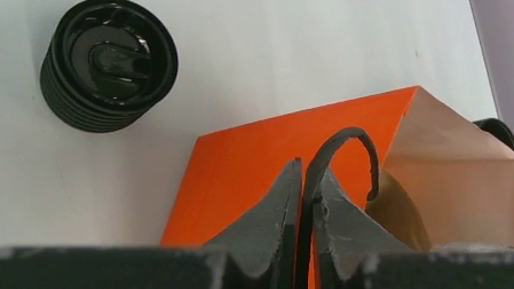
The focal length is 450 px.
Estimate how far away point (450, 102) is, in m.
0.692
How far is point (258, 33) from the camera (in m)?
0.511
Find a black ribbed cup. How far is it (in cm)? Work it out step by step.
Location: (111, 62)
Edges: (50, 107), (158, 19)
Apparent size = sqrt((158 - 50)^2 + (107 - 19)^2) = 139 px
True size ≈ 11.1 cm
Depth = focal length * true size / apparent size = 450 * 11.1 / 139 = 35.9 cm
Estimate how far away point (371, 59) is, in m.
0.610
